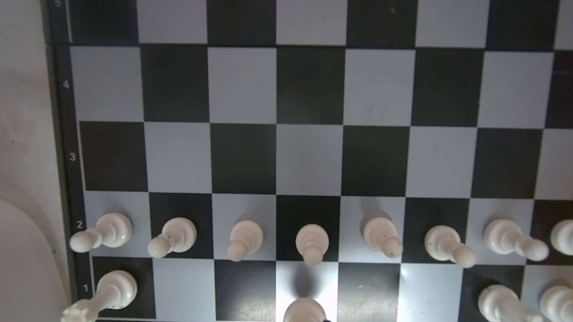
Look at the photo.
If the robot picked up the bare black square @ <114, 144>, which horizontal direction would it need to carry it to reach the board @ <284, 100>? Right
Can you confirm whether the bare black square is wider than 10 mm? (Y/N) Y
